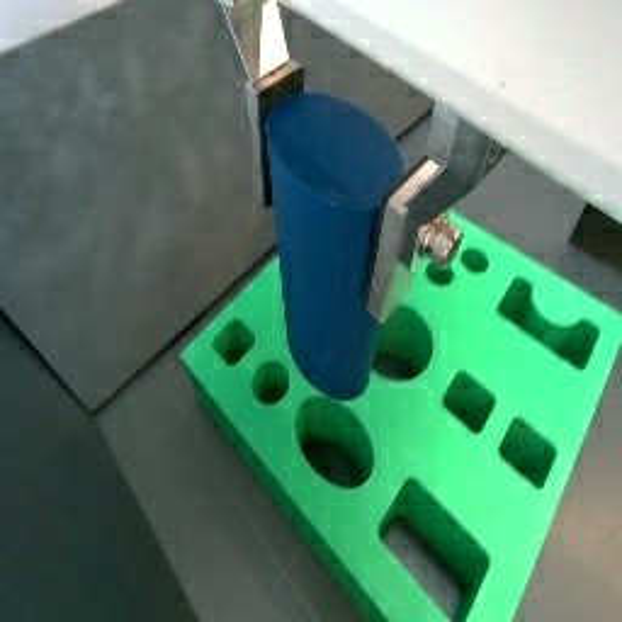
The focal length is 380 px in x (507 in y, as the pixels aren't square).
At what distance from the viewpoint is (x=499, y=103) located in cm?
6.7

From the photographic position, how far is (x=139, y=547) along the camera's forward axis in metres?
0.240

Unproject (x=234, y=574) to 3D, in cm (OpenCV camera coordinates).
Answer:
(-4.6, 12.9, 25.0)

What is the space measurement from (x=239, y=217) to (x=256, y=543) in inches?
8.78

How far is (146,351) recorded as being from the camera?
1.085 feet

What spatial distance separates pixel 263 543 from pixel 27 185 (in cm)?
26.8

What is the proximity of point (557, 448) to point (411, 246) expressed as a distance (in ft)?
0.584

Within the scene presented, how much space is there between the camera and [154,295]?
1.099 feet

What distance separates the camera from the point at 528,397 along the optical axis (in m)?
0.245

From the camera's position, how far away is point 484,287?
0.291 meters

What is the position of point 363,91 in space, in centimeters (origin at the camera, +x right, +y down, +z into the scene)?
(7.0, -19.7, 44.6)

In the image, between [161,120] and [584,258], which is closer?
[161,120]

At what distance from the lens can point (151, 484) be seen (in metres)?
0.283

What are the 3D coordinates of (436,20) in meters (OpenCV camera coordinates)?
(0.025, -0.042, 0.071)

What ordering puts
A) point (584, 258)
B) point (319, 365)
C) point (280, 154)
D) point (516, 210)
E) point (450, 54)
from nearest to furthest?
point (450, 54)
point (280, 154)
point (319, 365)
point (584, 258)
point (516, 210)

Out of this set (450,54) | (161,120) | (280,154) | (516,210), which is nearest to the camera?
(450,54)

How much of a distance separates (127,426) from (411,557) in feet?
0.748

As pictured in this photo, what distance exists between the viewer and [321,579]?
0.245 metres

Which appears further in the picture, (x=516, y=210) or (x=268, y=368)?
(x=516, y=210)

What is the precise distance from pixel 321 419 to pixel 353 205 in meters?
0.173

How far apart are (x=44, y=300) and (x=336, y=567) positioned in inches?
10.34

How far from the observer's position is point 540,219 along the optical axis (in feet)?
1.299

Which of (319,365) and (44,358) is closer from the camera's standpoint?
(319,365)
